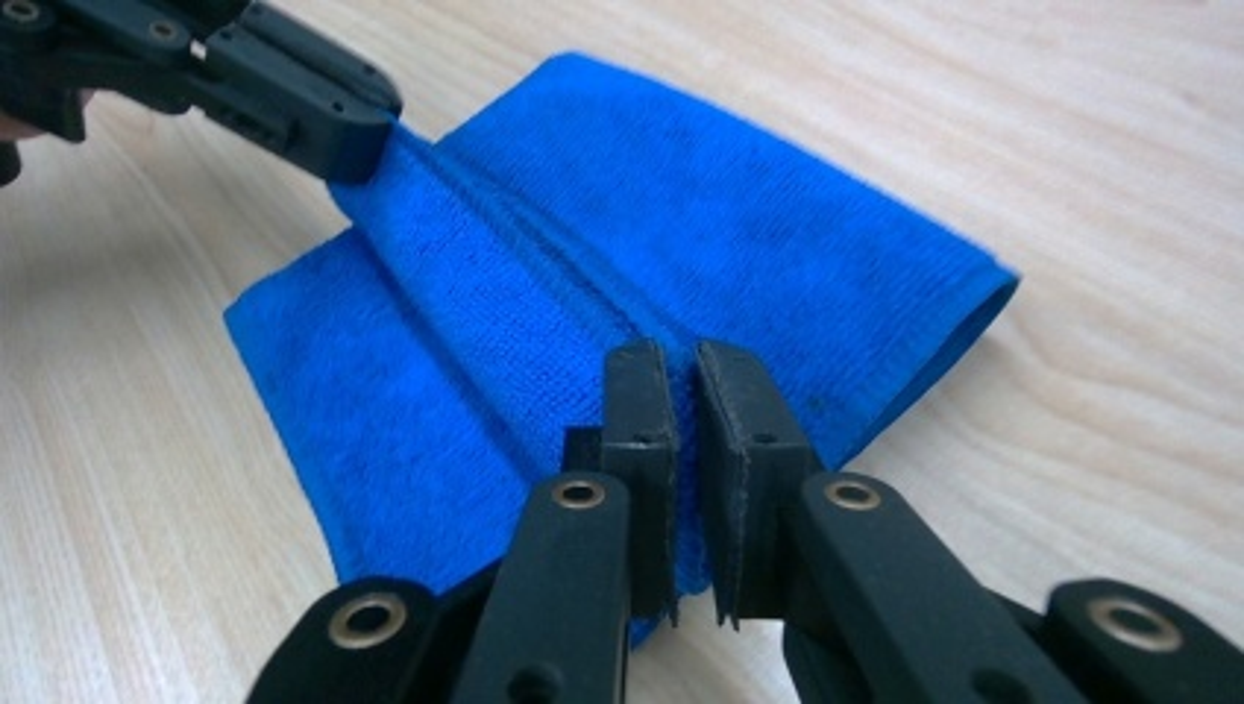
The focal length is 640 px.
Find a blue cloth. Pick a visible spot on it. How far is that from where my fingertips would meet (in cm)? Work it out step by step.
Where the fingertips would meet: at (671, 388), depth ≈ 11.2 cm
Blue cloth: at (605, 218), depth ≈ 16.9 cm
Forward = object depth - fingertip depth = 16.9 - 11.2 = 5.7 cm
Right of the fingertips ≈ -1.3 cm
Down from the fingertips ≈ -4.2 cm
Straight-line distance = √(forward² + right² + down²) = √(5.7² + (-1.3)² + (-4.2)²) = 7.2 cm
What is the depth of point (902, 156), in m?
0.191
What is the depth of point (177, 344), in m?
0.196
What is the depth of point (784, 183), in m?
0.153
